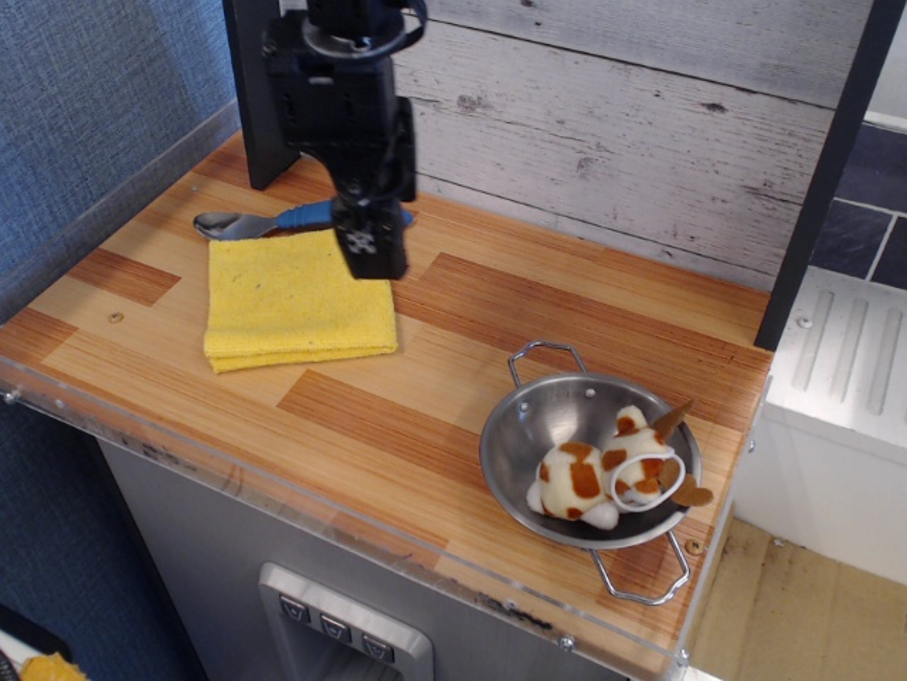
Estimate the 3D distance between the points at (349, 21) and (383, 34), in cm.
1.4
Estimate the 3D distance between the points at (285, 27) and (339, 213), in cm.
7.7
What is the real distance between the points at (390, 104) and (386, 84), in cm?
1.2
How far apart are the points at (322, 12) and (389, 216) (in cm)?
8.3
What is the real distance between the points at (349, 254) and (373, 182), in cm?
4.4
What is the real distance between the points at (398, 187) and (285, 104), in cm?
9.6
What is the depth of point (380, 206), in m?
0.362
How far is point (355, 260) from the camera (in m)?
0.395
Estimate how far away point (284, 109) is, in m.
0.354
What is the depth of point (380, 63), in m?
0.331
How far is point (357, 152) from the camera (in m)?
0.363
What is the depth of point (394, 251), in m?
0.378
